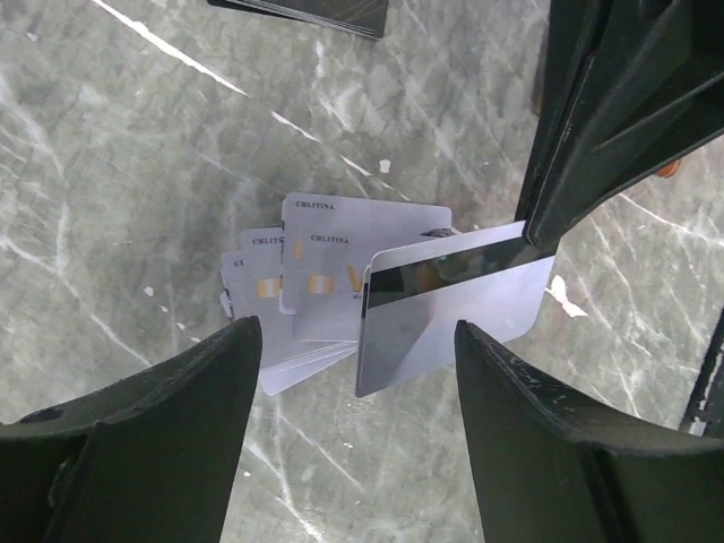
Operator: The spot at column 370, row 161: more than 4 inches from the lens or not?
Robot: Yes
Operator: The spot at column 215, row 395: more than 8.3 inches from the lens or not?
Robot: No
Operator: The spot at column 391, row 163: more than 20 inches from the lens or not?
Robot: No
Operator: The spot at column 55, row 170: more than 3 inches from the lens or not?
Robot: Yes
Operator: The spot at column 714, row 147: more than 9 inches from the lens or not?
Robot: Yes
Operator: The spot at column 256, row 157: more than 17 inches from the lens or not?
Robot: No
